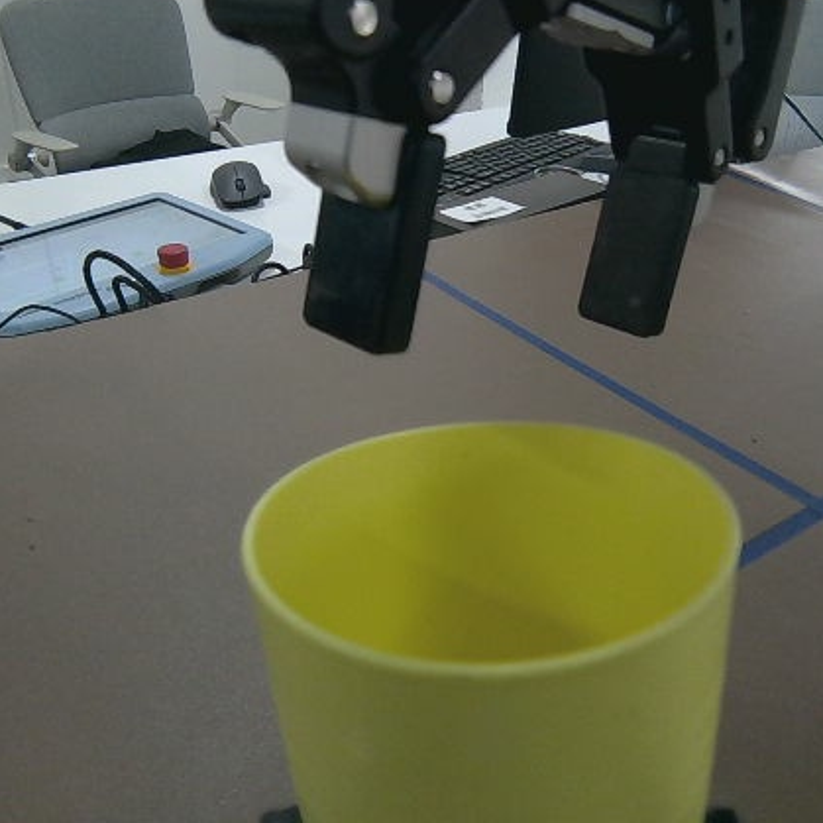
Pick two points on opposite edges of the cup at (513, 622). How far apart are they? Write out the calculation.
Physical size: about 6.4 cm
Edges: (260, 622), (727, 622)
Apparent size = 727 - 260 = 467 px
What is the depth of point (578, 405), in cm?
53.1
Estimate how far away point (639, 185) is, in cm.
22.4
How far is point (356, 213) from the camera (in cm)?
16.8
